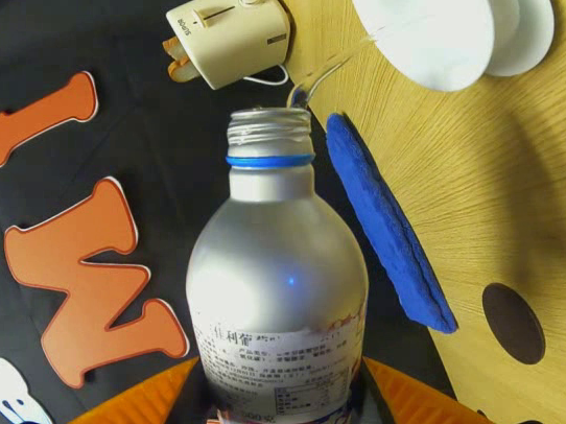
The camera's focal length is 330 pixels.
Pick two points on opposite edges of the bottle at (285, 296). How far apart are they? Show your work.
Real span ~ 5.1 cm
Edges: (187, 296), (366, 296)
Apparent span = 366 - 187 = 179 px
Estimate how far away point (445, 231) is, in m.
0.293
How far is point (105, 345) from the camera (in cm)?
46.8
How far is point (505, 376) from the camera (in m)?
0.272
